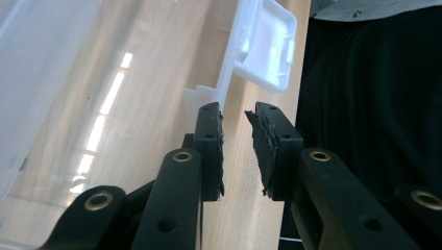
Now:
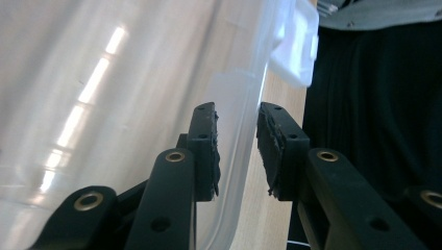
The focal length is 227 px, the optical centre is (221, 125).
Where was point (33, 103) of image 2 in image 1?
[52, 118]
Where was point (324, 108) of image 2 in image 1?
[323, 105]
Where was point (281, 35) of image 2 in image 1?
[246, 49]
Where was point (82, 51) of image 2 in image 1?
[90, 69]
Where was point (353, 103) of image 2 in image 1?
[351, 99]
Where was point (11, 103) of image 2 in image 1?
[35, 119]
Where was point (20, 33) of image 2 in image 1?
[40, 59]
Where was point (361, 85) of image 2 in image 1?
[359, 80]
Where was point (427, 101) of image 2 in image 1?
[423, 93]
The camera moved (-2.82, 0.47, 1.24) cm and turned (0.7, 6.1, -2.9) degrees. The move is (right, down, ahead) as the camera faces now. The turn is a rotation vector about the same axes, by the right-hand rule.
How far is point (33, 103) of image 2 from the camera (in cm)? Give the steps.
Same point in image 1: (52, 118)
Lens distortion: small
Corrected for the turn = (52, 118) rotated by (-0.7, -6.1, 2.9) degrees = (12, 110)
Parallax in x = 12 − 33 = -21 px
Pixels from centre = 12 − 221 = -209 px
Depth = (focal length × move right − pixels from centre × move ahead) ÷ parallax = (227 × (-2.82) − (-209) × 1.24) ÷ (-21) = (-640.14 − (-259.16)) ÷ (-21) = -380.98 ÷ (-21) = 18.1 cm
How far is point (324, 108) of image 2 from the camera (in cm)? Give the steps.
Same point in image 1: (323, 105)
Lens distortion: small
Corrected for the turn = (323, 105) rotated by (-0.7, -6.1, 2.9) degrees = (296, 113)
Parallax in x = 296 − 324 = -28 px
Pixels from centre = 296 − 221 = 75 px
Depth = (focal length × move right − pixels from centre × move ahead) ÷ parallax = (227 × (-2.82) − 75 × 1.24) ÷ (-28) = (-640.14 − 93) ÷ (-28) = -733.14 ÷ (-28) = 26.2 cm
